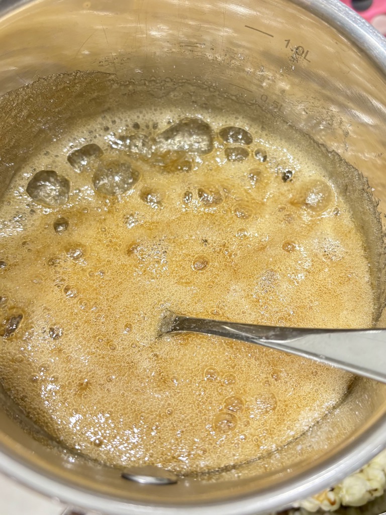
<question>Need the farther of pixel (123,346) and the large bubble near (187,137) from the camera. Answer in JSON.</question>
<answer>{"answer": "large bubble near (187,137)"}</answer>
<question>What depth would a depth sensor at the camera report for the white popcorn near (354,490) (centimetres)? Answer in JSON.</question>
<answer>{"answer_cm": 30.0}</answer>
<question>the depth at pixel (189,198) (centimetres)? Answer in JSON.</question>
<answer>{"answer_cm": 32.4}</answer>
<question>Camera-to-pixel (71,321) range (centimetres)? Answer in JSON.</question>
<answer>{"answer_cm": 29.7}</answer>
